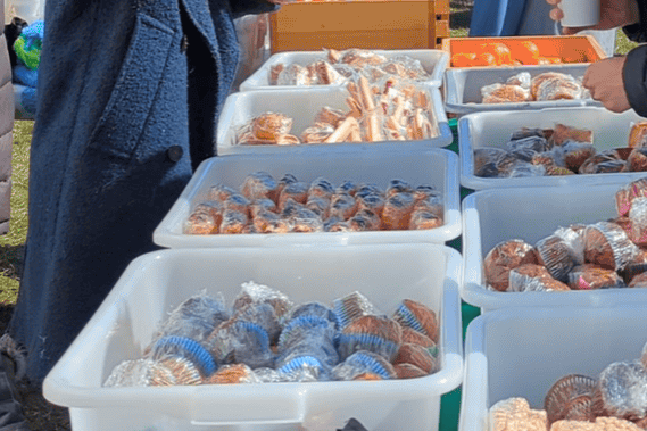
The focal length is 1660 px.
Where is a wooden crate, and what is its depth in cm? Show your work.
Pixel: (368, 14)
Edge pixels: (270, 24), (450, 1)
Span in pixels = √((450 − 270)² + (24 − 1)²) = 181 px
Actual span ≈ 43.4 cm
Distance from the camera = focal length × actual span ÷ span in pixels = 1660 × 43.4 ÷ 181 = 398.0 cm
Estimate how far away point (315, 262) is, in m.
2.061
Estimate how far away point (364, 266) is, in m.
2.065
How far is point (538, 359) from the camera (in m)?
1.805
